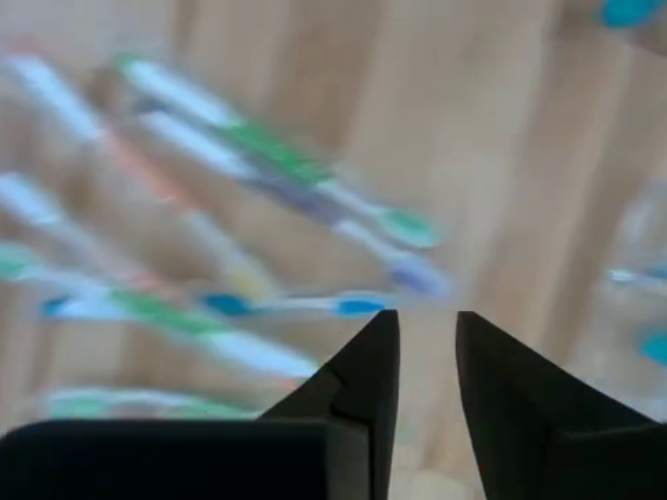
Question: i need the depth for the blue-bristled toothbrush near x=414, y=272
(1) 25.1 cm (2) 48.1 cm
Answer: 1

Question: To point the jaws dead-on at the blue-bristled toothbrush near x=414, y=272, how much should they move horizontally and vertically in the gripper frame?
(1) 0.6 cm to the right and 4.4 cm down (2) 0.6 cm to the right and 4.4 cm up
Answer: 1

